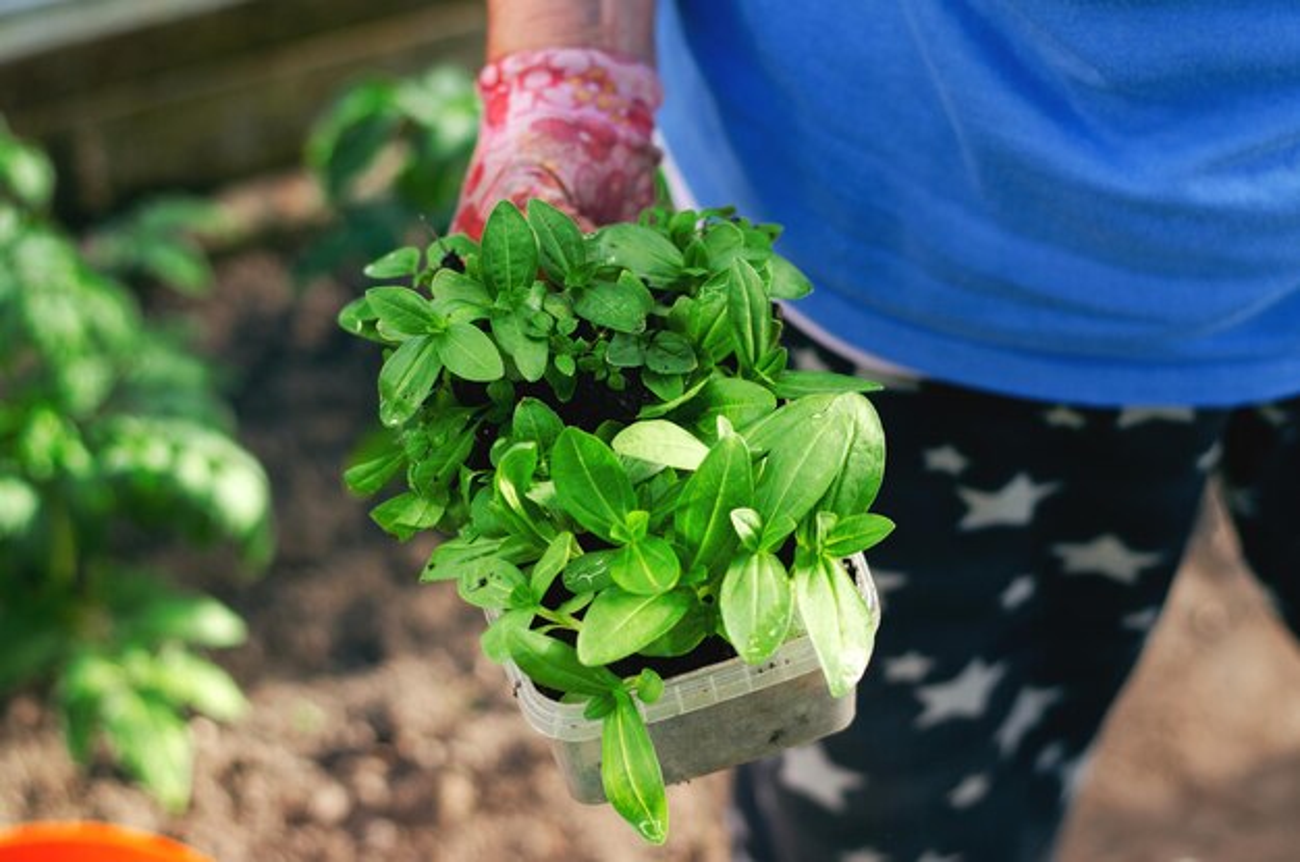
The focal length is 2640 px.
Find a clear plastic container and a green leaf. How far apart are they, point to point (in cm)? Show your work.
Clear plastic container: pixel (705, 715), depth ≈ 100.3 cm
Green leaf: pixel (632, 771), depth ≈ 95.4 cm
Offset across the image ≈ 3.1 cm
Depth offset = 100.3 - 95.4 = 4.9 cm
Total distance = √(offset across the image² + depth offset²) = √(3.1² + 4.9²) = 5.8 cm
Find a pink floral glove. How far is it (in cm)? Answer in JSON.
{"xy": [563, 136], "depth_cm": 113.4}
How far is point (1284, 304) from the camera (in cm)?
120.8
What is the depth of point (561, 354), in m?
1.018
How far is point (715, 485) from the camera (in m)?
0.940
